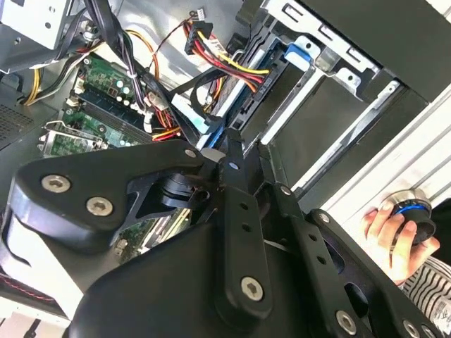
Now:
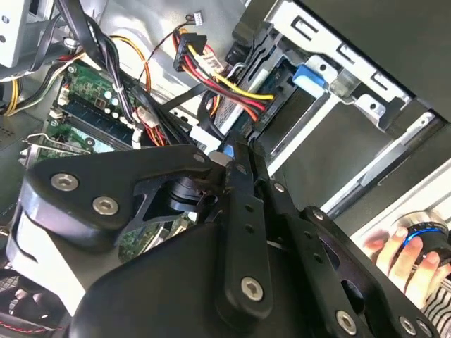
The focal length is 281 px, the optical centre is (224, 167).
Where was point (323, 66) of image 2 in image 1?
[309, 44]
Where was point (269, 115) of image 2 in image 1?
[266, 86]
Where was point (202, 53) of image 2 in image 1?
[209, 39]
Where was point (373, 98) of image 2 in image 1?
[350, 71]
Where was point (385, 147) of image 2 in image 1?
[362, 111]
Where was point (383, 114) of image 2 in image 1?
[359, 84]
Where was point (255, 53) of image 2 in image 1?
[252, 41]
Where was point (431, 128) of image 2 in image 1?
[397, 94]
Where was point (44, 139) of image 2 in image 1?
[60, 126]
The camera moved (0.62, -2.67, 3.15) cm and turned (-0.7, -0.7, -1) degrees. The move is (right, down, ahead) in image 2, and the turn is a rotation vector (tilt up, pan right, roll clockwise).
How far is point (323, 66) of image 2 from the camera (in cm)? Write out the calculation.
Same point in image 1: (309, 44)
Lens distortion: small
Without the rotation = (309, 44) rotated by (0.7, 0.7, 1) degrees = (315, 41)
Disparity in y = 41 - 66 = -25 px
Pixels from centre = 41 - 167 = -126 px
Depth = (focal length * move down - pixels from centre * move ahead) / disparity = (281 * (-2.67) - (-126) * 3.15) / (-25) = (-750.27 - (-396.9)) / (-25) = -353.37 / (-25) = 14.1 cm
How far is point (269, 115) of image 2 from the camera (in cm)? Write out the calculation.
Same point in image 1: (266, 86)
Lens distortion: small
Without the rotation = (266, 86) rotated by (0.7, 0.7, 1) degrees = (271, 83)
Disparity in y = 83 - 115 = -32 px
Pixels from centre = 83 - 167 = -84 px
Depth = (focal length * move down - pixels from centre * move ahead) / disparity = (281 * (-2.67) - (-84) * 3.15) / (-32) = (-750.27 - (-264.6)) / (-32) = -485.67 / (-32) = 15.2 cm
